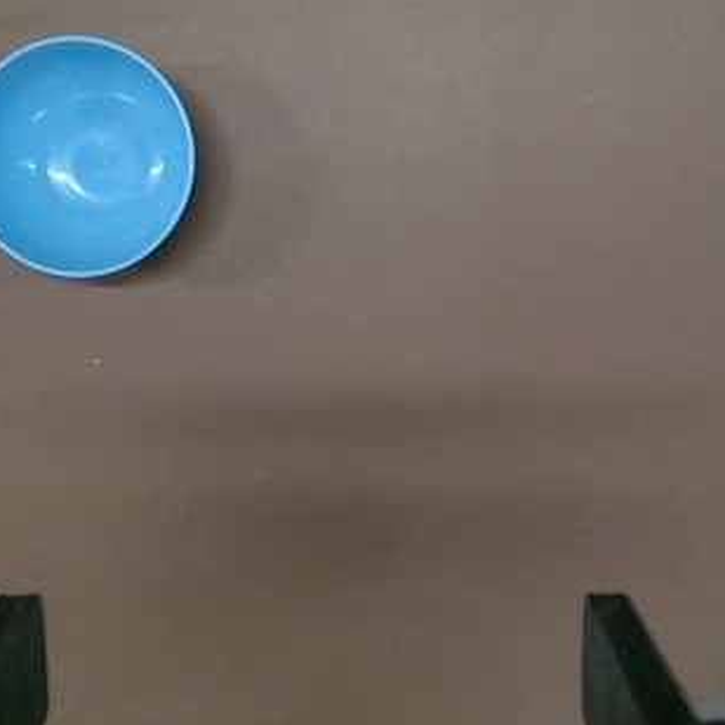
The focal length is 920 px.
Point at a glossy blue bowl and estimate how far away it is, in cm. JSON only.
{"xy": [76, 140], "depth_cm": 55.0}
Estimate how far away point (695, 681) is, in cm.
56.5
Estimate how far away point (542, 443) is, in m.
0.559
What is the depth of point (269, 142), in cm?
55.4
